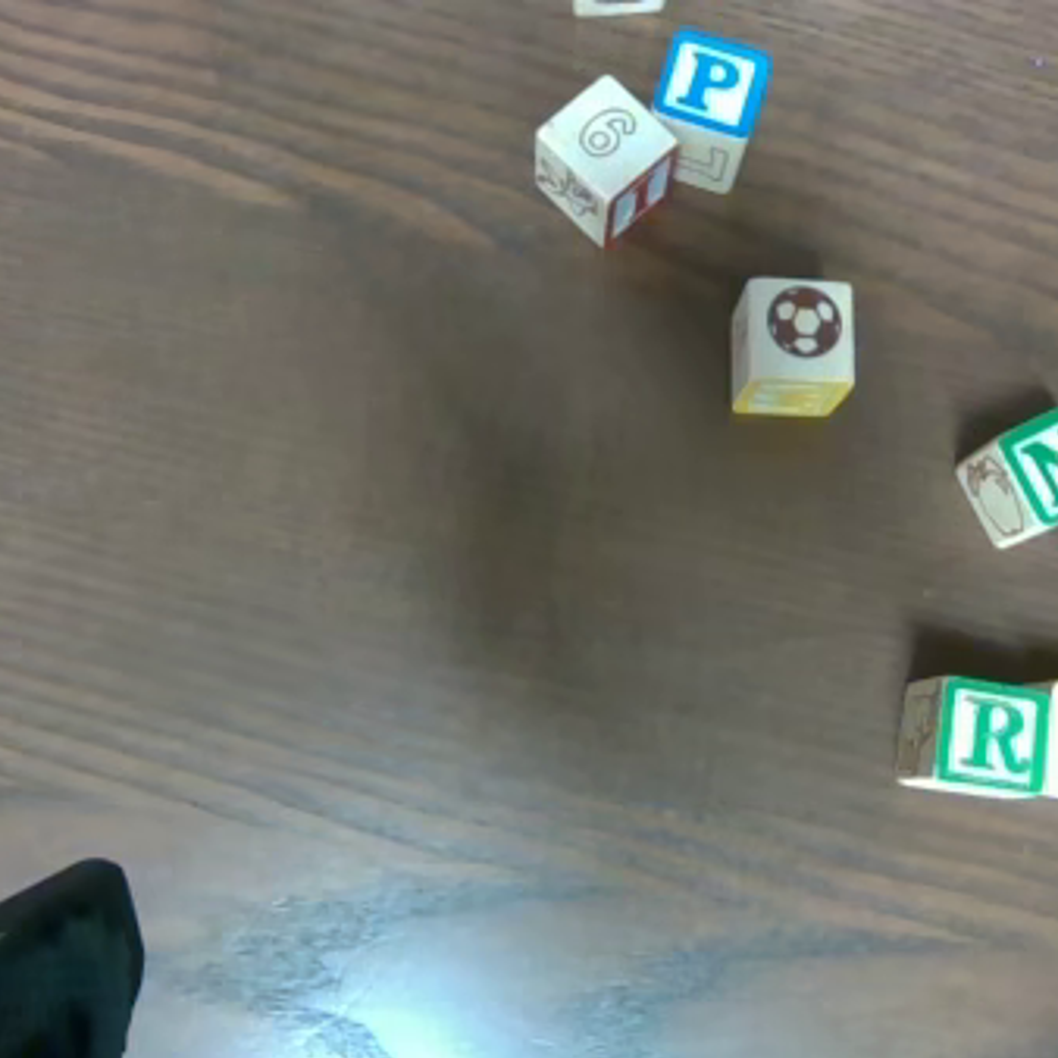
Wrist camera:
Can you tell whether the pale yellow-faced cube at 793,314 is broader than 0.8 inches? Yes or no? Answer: yes
